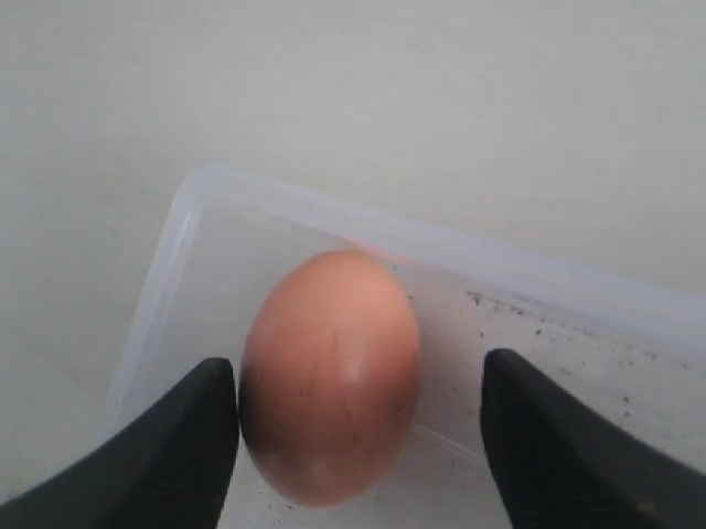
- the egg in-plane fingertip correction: Left by 0.6 cm, up by 1.1 cm.
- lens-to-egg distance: 10.5 cm.
